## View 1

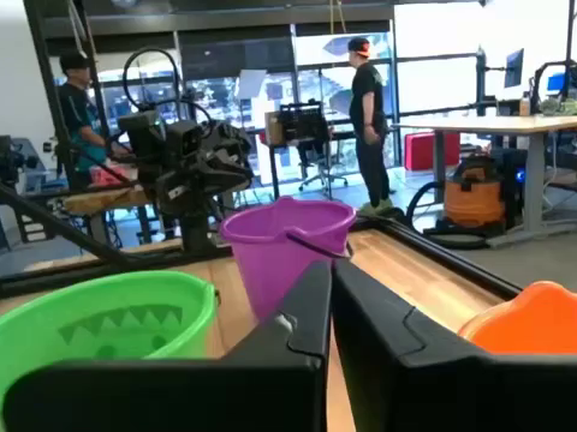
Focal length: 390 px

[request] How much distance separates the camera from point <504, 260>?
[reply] 8.3 ft
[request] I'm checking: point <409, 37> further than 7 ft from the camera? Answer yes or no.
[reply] Yes
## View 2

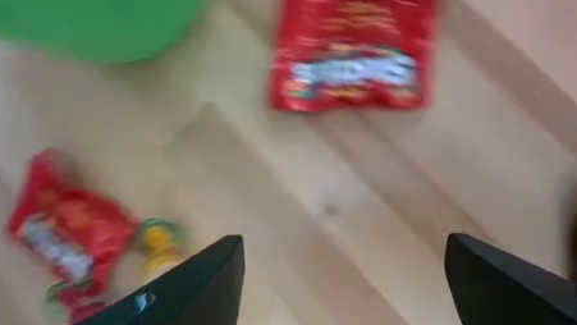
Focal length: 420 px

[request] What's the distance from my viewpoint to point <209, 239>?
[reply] 0.8 ft
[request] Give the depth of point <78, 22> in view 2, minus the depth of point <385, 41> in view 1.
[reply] -15.0 ft
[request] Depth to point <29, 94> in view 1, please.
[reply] 10.9 ft
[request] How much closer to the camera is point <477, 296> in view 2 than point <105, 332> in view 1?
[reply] 0.9 ft
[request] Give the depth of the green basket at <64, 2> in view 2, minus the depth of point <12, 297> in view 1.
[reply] -1.7 ft
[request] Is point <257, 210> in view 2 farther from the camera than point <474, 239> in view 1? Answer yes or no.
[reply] No
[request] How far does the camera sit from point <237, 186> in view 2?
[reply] 0.8 ft
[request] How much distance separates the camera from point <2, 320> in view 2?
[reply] 0.9 ft
